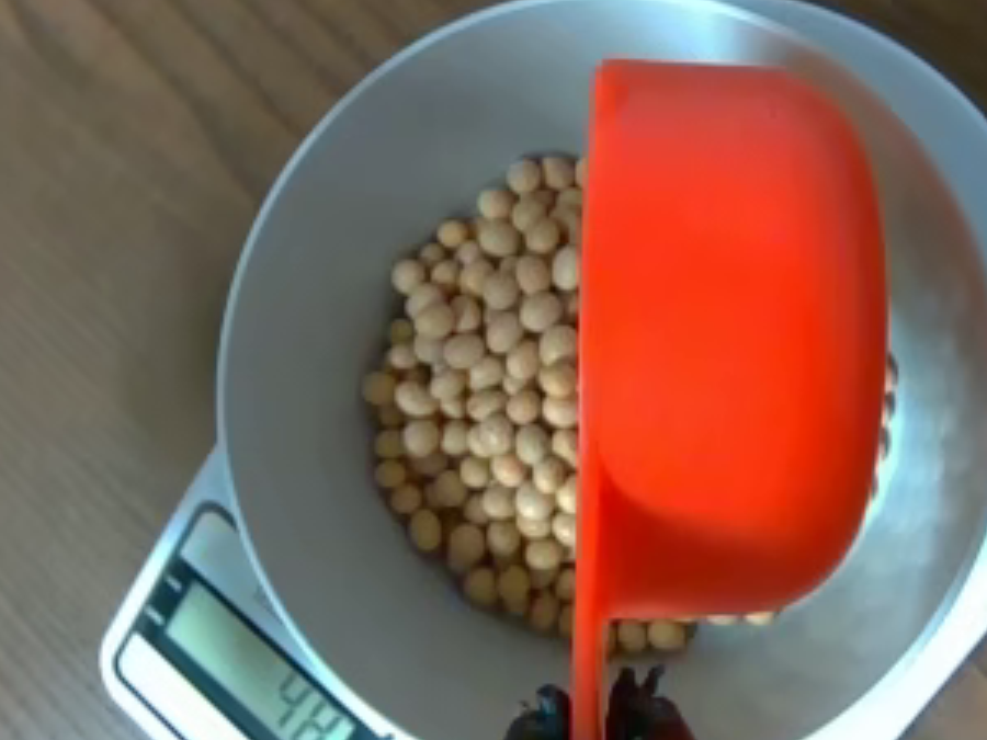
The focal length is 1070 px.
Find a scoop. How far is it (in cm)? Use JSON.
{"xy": [732, 327], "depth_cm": 9.0}
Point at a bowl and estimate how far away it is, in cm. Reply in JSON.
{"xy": [478, 100], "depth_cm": 17.5}
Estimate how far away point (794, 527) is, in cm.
9.2
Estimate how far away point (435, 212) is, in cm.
19.4
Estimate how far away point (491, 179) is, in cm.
19.4
